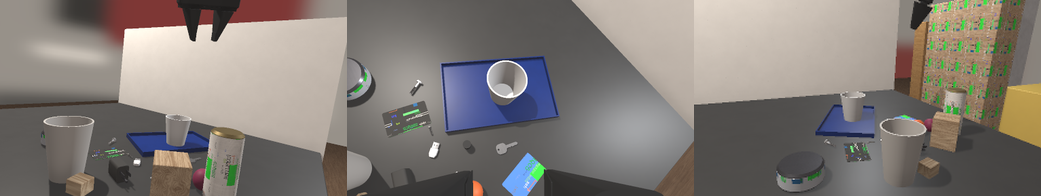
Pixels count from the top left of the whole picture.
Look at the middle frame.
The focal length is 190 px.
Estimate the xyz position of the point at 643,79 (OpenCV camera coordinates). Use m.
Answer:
(0.342, -0.050, 0.555)

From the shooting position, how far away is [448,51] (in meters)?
0.46

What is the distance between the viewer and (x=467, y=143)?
37.5cm

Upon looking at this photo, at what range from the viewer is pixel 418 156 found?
1.198ft

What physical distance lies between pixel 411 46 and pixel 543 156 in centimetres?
39.9

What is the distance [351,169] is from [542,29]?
512 millimetres

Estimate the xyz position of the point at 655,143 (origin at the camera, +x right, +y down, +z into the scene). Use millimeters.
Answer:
(333, 116, 490)

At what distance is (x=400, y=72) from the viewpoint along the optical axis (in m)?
0.41

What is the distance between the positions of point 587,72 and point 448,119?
1.222 feet

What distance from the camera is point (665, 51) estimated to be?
18.95 inches

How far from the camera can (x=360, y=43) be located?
1.374ft

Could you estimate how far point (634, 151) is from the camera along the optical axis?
18.54 inches

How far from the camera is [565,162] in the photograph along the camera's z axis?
425 millimetres
